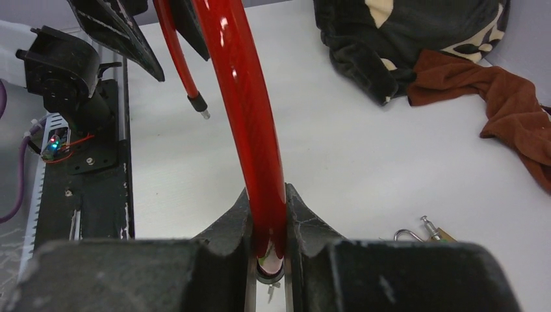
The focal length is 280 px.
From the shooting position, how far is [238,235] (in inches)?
3.13

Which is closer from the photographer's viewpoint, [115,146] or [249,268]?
[249,268]

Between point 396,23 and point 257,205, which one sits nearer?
point 257,205

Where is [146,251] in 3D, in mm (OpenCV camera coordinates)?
(-15, 11, 34)

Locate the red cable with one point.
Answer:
[256, 130]

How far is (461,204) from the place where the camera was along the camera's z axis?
39.2cm

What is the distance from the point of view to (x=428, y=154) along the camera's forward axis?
0.44m

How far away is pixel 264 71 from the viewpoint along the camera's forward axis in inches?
21.54

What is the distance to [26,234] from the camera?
363 mm

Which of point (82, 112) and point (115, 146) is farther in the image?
point (115, 146)

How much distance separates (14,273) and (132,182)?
0.540 feet

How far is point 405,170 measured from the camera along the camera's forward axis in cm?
42.3

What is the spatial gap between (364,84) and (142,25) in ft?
1.73

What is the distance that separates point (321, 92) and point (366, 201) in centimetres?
22.0

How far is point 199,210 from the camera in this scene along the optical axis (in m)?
0.39

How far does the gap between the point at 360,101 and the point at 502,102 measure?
0.784 ft

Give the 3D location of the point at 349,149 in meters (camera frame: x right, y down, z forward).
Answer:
(0.120, -0.011, 0.444)

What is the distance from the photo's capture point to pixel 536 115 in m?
0.44
